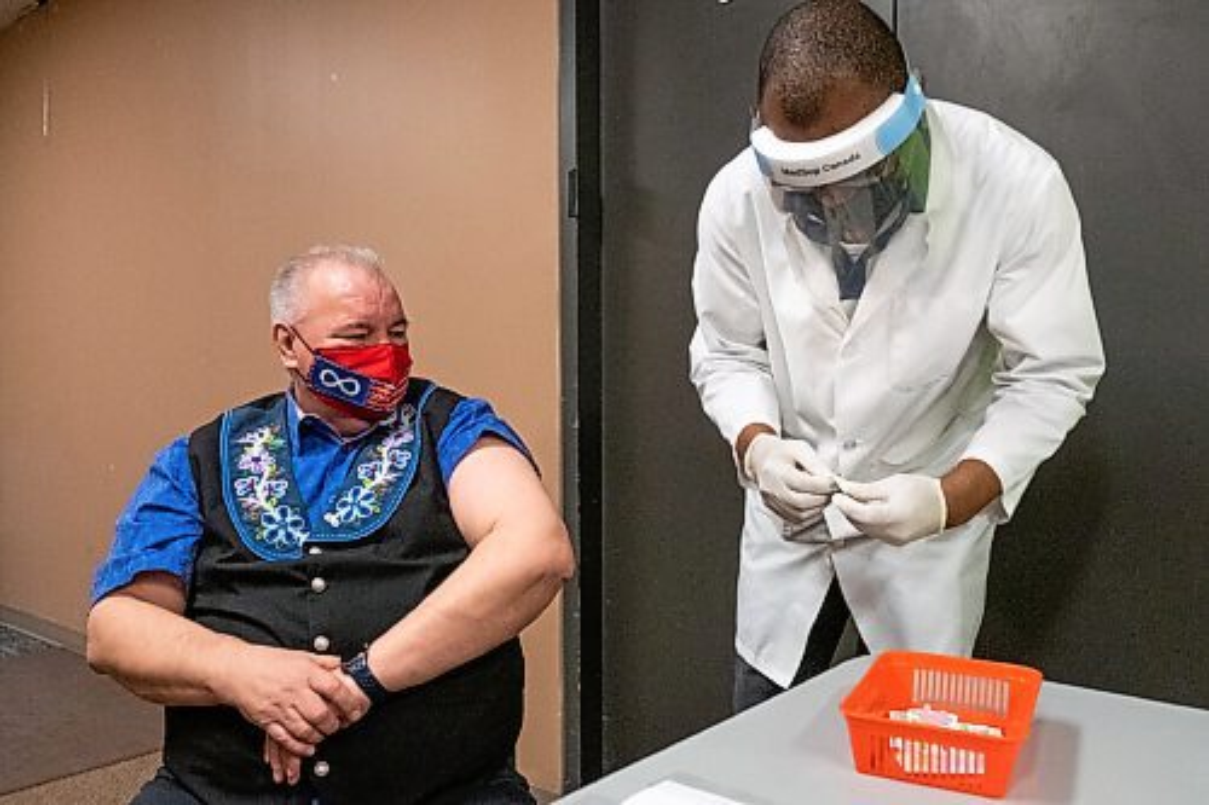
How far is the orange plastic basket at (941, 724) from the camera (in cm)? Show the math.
Opposite edges: (842, 702), (1029, 735)
True size ≈ 16.2 cm
Size in the image = sqrt((1029 - 842)^2 + (735 - 702)^2) = 190 px
Focal length ≈ 1300 px
Distance from the camera = focal length * true size / size in the image = 1300 * 16.2 / 190 = 110.8 cm
